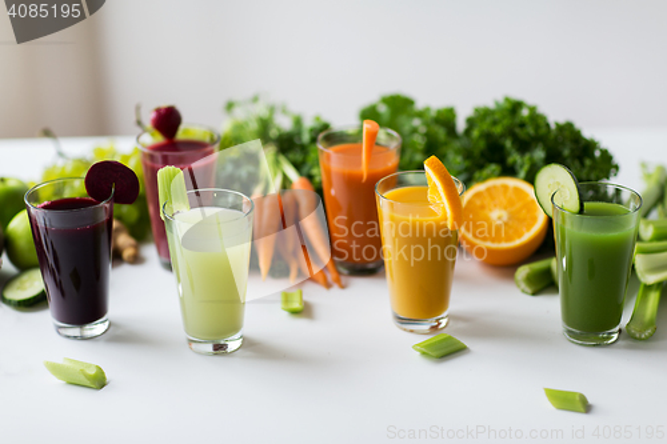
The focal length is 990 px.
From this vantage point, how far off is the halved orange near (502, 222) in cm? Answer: 100.8 cm
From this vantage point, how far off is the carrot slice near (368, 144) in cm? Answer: 95.4 cm
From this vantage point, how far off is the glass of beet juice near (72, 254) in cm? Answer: 87.9 cm
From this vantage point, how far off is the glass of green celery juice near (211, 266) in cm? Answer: 85.4 cm
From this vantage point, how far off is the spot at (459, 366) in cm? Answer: 86.6 cm
